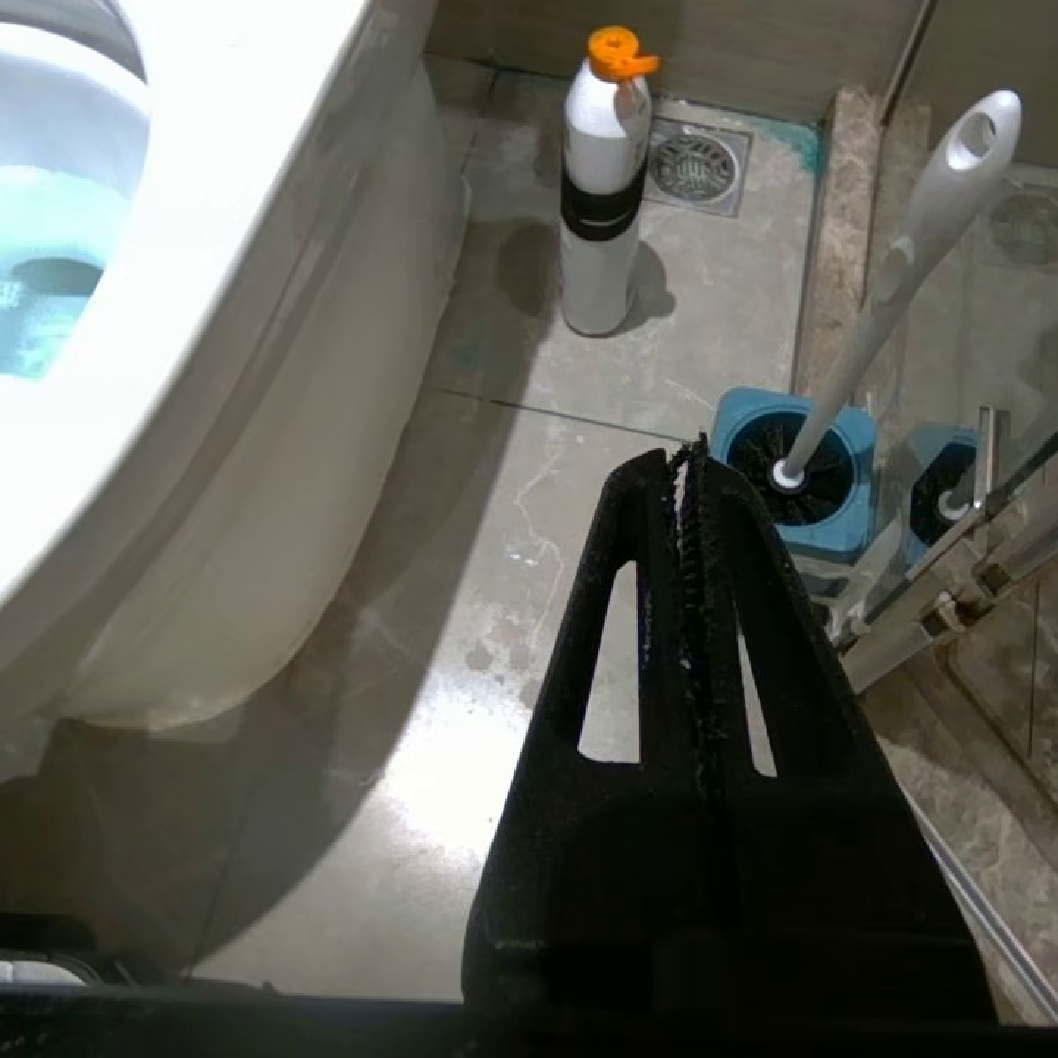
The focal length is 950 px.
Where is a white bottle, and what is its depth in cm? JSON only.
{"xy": [607, 105], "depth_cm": 59.5}
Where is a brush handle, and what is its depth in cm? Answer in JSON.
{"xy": [972, 156], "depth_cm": 34.4}
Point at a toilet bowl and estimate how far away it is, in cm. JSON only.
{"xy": [52, 229], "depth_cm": 53.6}
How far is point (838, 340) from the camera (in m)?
0.754
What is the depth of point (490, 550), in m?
0.731
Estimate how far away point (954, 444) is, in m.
0.444
